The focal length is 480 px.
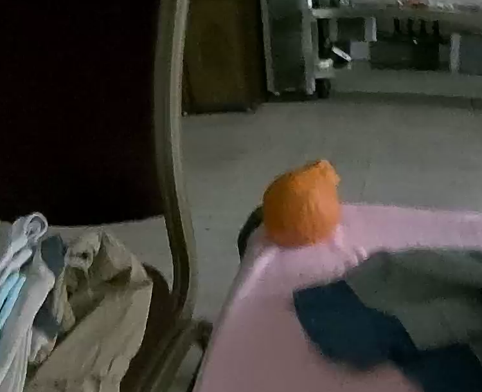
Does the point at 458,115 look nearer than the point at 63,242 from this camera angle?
No

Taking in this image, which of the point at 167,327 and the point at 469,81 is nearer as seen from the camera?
the point at 167,327

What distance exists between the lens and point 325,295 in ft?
1.576

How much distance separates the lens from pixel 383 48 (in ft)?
7.269

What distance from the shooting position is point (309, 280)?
53.2 cm

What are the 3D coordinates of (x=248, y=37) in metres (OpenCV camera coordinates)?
(0.004, -0.767, 2.237)

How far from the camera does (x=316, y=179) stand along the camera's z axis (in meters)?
0.571

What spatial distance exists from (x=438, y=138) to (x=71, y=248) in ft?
5.669

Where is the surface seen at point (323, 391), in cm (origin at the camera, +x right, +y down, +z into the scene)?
(6.9, 16.9, 38.8)

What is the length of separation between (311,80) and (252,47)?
336 mm

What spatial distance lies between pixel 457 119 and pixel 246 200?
1.099 m

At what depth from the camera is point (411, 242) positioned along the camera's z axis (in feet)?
1.857

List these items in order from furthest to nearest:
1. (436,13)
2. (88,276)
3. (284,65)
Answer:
(284,65) → (436,13) → (88,276)

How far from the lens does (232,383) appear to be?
415 mm

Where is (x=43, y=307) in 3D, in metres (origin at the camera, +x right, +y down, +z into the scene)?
(-0.180, 0.086, 0.397)

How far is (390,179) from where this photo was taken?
61.99 inches

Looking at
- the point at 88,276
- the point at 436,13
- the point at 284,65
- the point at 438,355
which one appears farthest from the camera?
the point at 284,65

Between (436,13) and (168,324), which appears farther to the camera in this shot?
(436,13)

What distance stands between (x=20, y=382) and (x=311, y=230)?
1.186 ft

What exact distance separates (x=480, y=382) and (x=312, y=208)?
0.276 metres

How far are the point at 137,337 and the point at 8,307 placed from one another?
0.407 feet

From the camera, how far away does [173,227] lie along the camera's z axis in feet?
1.762

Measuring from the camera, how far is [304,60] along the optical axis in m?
2.279
